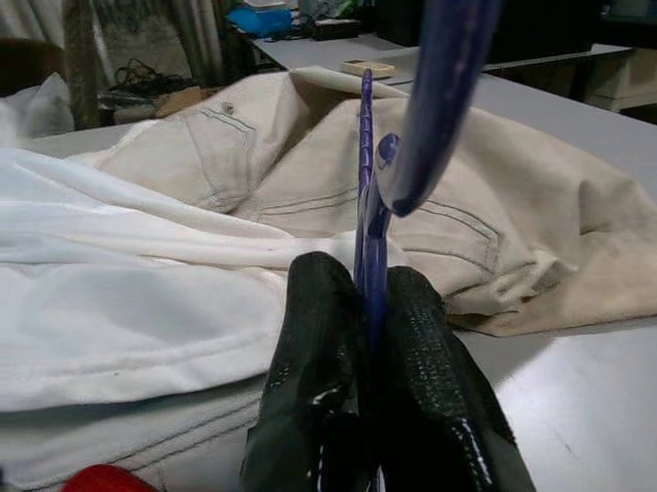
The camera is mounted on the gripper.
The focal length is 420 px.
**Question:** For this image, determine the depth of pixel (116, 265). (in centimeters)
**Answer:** 14.7

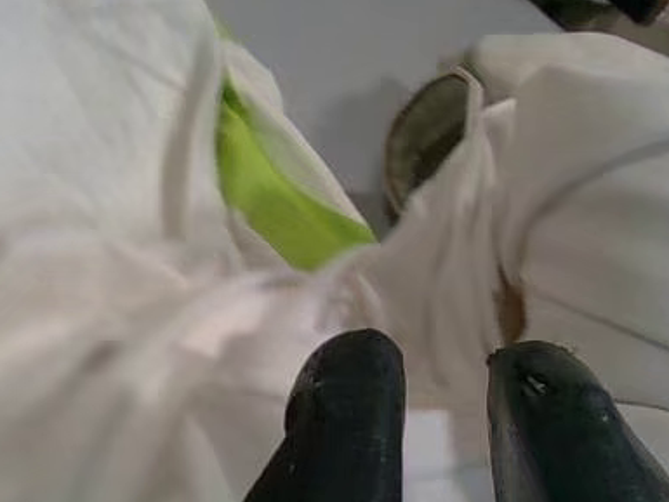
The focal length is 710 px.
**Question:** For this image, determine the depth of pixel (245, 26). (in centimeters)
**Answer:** 42.4

